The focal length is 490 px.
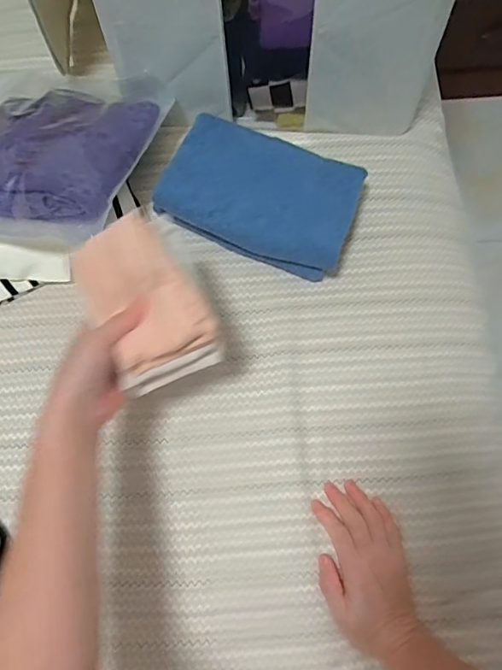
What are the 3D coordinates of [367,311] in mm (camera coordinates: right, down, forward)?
(137, -28, 580)

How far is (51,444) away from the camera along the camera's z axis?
1.215 ft

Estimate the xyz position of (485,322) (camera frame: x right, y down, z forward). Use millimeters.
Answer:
(284, -15, 599)

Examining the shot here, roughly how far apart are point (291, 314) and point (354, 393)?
0.118 m

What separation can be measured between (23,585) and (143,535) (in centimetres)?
19.6

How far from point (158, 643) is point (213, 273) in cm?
39.8

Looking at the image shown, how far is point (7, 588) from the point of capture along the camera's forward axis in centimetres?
32.2

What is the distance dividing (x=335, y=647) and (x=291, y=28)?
635 millimetres

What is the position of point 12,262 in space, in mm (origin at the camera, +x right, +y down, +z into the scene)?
(-294, -89, 608)

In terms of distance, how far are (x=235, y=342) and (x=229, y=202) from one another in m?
0.162

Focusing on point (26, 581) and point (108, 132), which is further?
point (108, 132)

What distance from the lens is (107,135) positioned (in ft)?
1.891

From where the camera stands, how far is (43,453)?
1.208 ft

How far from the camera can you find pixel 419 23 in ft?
1.722

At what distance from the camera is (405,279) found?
1.947ft

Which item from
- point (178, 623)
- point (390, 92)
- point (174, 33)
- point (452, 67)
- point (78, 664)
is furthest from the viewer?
point (452, 67)

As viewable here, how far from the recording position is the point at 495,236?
4.157 ft

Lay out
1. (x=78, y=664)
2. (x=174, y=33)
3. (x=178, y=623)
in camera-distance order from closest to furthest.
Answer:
(x=78, y=664), (x=178, y=623), (x=174, y=33)

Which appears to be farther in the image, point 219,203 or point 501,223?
point 501,223

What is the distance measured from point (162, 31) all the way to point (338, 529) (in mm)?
573

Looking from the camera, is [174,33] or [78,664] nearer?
[78,664]

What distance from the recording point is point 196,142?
0.597m

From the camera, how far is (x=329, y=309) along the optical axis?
1.918 ft
